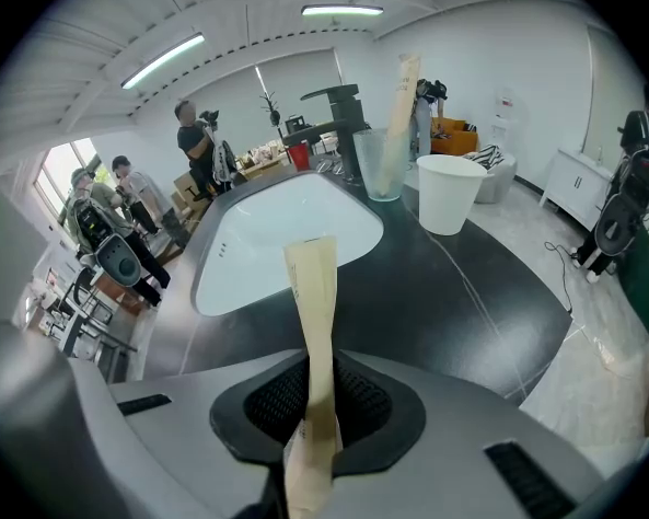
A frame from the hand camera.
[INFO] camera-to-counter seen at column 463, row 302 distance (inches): 4.7
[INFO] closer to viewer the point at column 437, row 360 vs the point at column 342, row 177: point at column 437, row 360
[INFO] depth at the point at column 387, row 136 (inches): 7.3
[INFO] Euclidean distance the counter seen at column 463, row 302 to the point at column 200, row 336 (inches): 11.2
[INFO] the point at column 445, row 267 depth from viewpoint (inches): 5.9
